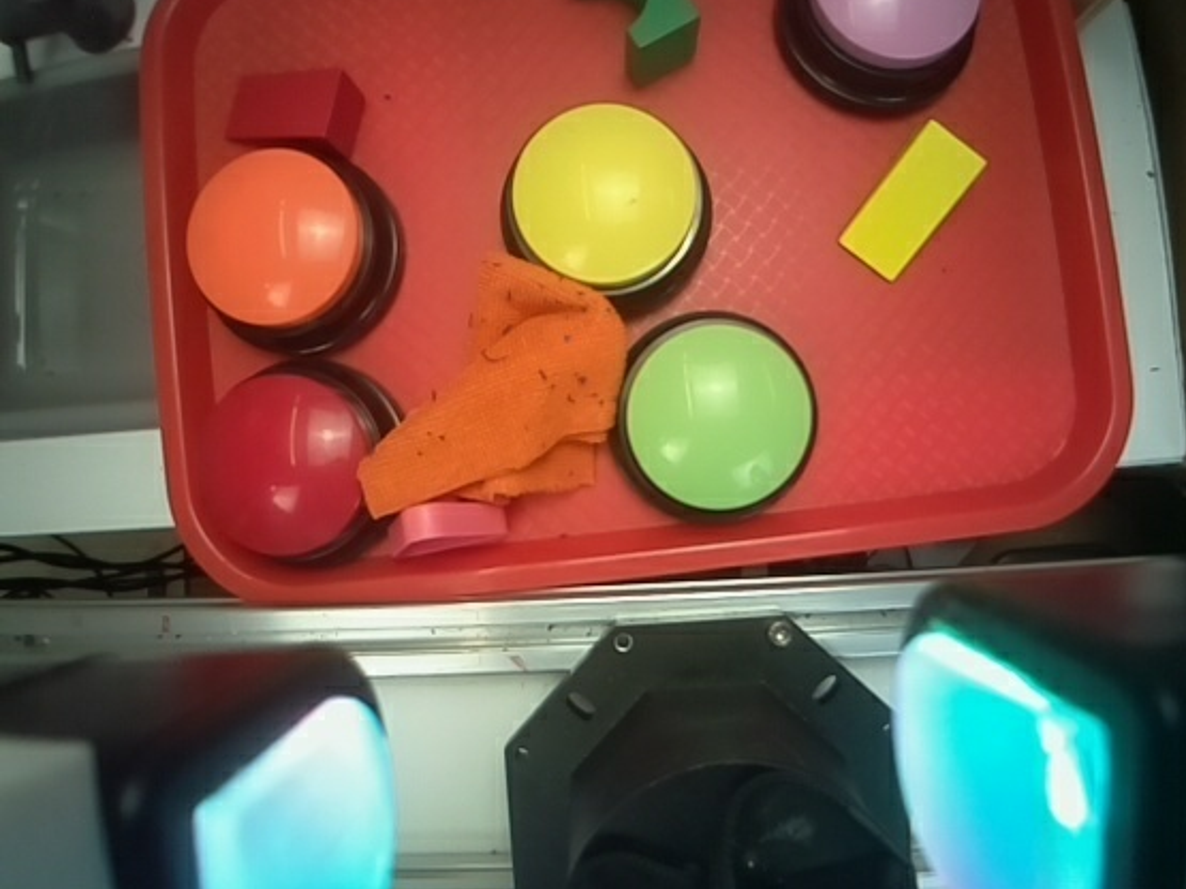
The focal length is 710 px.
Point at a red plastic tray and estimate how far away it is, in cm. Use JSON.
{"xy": [971, 377], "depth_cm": 30.5}
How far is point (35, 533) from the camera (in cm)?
30.0
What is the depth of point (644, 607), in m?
0.282
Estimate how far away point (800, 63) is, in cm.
30.0
